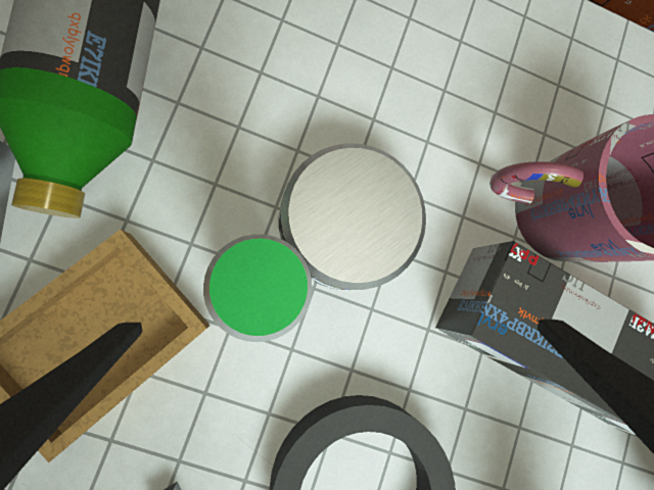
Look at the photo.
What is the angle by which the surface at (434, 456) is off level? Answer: 0°
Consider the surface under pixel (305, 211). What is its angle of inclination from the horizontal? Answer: 0°
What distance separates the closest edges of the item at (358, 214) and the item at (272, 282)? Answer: 0.4 centimeters
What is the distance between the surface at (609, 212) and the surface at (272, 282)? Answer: 18.3 centimeters
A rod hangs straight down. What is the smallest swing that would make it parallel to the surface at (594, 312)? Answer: 90°
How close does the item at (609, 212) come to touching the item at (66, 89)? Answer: 20.4 centimeters
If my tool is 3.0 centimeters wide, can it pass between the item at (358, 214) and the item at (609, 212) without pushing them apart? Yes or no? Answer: Yes
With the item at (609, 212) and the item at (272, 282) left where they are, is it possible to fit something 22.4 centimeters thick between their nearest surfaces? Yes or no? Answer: No
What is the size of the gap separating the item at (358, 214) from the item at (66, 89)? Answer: 8.6 centimeters
